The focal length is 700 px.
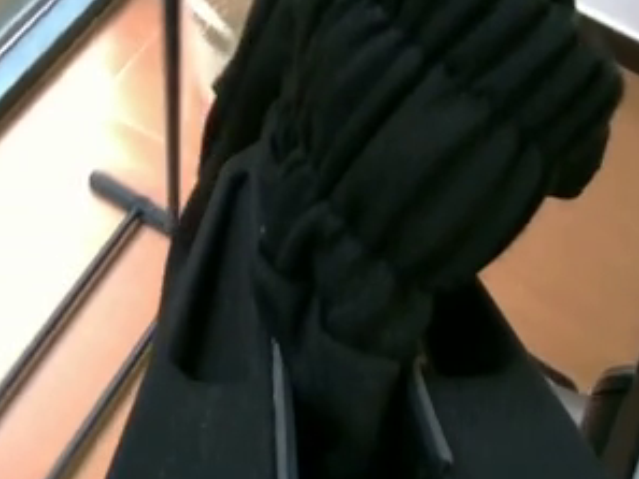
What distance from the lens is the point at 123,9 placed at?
156.6cm

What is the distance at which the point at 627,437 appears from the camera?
50.7 cm

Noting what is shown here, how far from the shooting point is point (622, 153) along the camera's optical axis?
1.646m

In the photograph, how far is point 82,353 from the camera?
49.33 inches

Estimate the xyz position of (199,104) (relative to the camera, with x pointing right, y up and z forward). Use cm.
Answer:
(-26.1, 29.3, 148.6)

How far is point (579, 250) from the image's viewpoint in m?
1.533

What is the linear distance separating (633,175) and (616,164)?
0.150 ft

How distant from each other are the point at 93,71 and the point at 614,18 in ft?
3.977

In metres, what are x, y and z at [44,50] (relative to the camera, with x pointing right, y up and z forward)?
(-0.589, 0.405, 1.436)

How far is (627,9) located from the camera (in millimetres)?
1649

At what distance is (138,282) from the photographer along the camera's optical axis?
1.322 metres

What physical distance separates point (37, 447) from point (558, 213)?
113.6 centimetres

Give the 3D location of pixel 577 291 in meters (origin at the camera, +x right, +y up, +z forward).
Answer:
(0.526, -0.104, 1.494)

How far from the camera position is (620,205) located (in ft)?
5.239

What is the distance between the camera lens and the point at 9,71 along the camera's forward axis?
1397 millimetres
